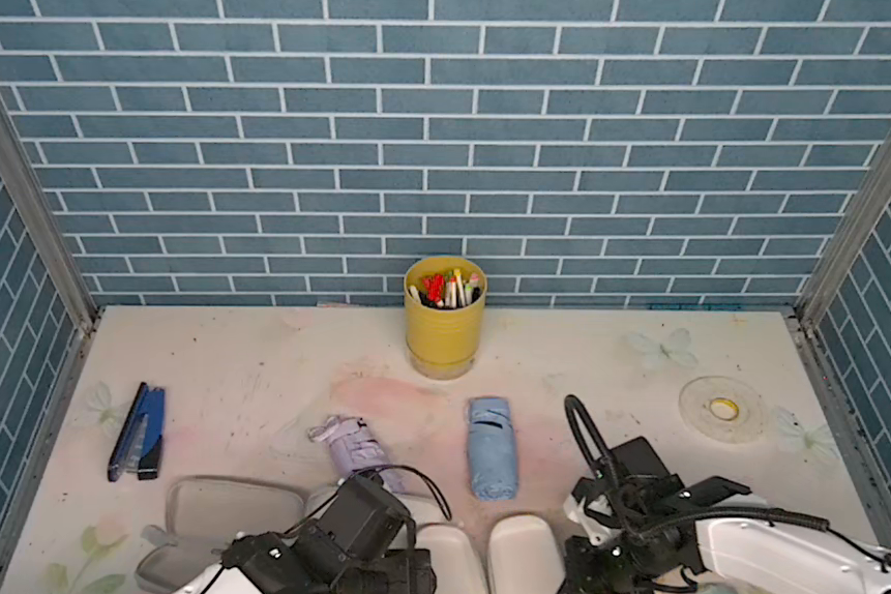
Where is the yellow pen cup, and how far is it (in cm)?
(447, 350), 112.0 cm
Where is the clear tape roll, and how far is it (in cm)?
(714, 407), 111.6 cm
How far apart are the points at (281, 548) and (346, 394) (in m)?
0.537
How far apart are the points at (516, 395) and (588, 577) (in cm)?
38.9
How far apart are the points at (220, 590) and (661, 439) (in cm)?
72.2
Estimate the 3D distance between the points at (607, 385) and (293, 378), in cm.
47.6
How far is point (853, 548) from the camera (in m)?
0.541
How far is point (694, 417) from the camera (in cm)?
110.5
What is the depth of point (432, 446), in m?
1.078
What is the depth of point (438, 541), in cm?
91.9
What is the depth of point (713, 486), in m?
0.677
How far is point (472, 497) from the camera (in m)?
1.014
